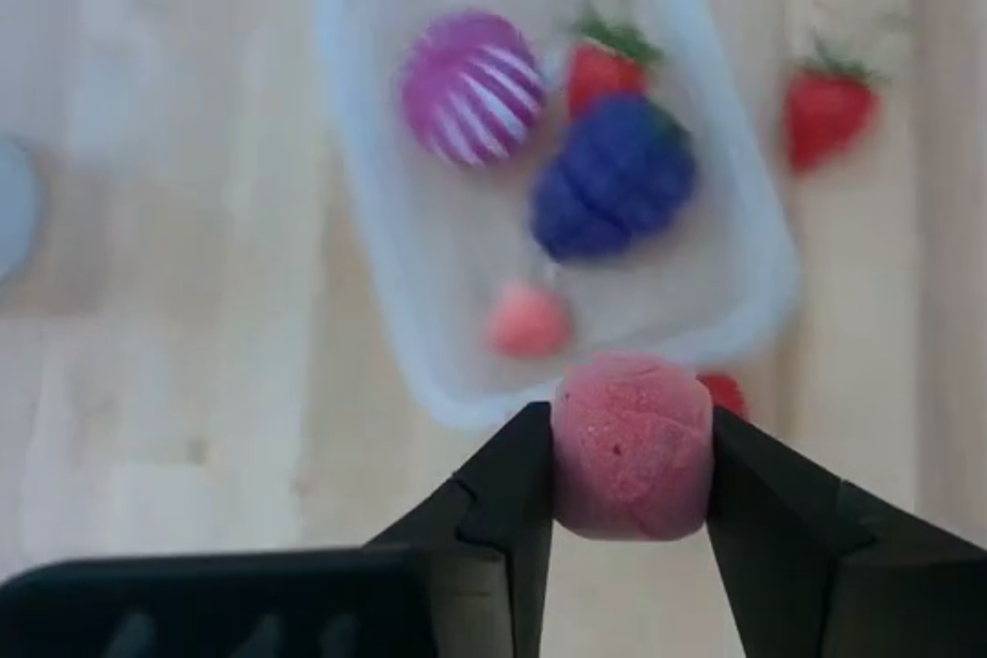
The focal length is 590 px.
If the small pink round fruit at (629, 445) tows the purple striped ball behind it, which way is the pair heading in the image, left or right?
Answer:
right
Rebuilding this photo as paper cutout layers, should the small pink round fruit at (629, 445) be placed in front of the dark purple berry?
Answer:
yes
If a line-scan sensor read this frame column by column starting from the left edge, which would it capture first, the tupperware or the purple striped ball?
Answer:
the purple striped ball
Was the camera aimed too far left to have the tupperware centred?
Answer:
yes
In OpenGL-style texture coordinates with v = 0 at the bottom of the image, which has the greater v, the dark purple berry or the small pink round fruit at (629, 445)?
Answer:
the dark purple berry
